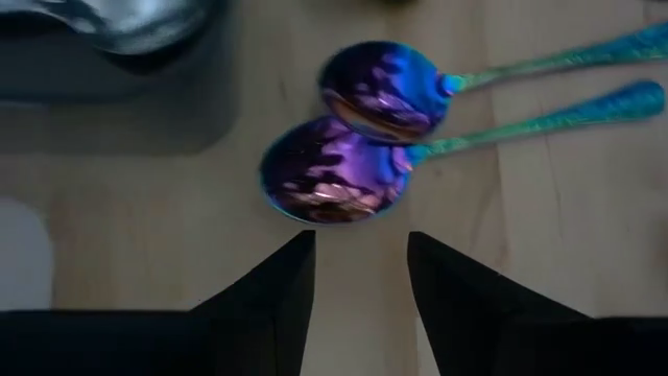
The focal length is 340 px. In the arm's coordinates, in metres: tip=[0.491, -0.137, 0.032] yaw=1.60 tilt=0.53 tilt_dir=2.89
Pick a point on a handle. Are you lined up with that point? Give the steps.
Handle: at (634, 103)
Going straight down, the gripper lands at: (350, 249)
Gap right in the picture ≈ 0.143 m
Gap up in the picture ≈ 0.069 m
Picture right, in the arm's axes = (cos(yaw), sin(yaw)) = (cos(1.60), sin(1.60)) = (-0.029, 1.000)
Picture up, in the arm's axes = (-sin(yaw), cos(yaw)) = (-1.000, -0.029)
Move = gap right × picture right + gap up × picture up = 0.143 × (-0.029, 1.000) + 0.069 × (-1.000, -0.029) = (-0.073, 0.141) m
New position = tip + move = (0.491, -0.137) + (-0.073, 0.141) = (0.418, 0.004) m
Distance to move = √((-0.073)² + 0.141²) = 0.159 m
Lined up (within 0.02 m)? 0.159 ≥ 0.02, so no
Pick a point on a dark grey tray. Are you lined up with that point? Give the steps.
Dark grey tray: at (89, 103)
Going straight down, the gripper lands at: (350, 249)
Gap right in the picture ≈ -0.098 m
Gap up in the picture ≈ 0.052 m
Picture right, in the arm's axes = (cos(yaw), sin(yaw)) = (cos(1.60), sin(1.60)) = (-0.029, 1.000)
Picture up, in the arm's axes = (-sin(yaw), cos(yaw)) = (-1.000, -0.029)
Move = gap right × picture right + gap up × picture up = -0.098 × (-0.029, 1.000) + 0.052 × (-1.000, -0.029) = (-0.049, -0.100) m
New position = tip + move = (0.491, -0.137) + (-0.049, -0.100) = (0.442, -0.237) m
Distance to move = √((-0.049)² + (-0.100)²) = 0.111 m
Lined up (within 0.02 m)? 0.111 ≥ 0.02, so no
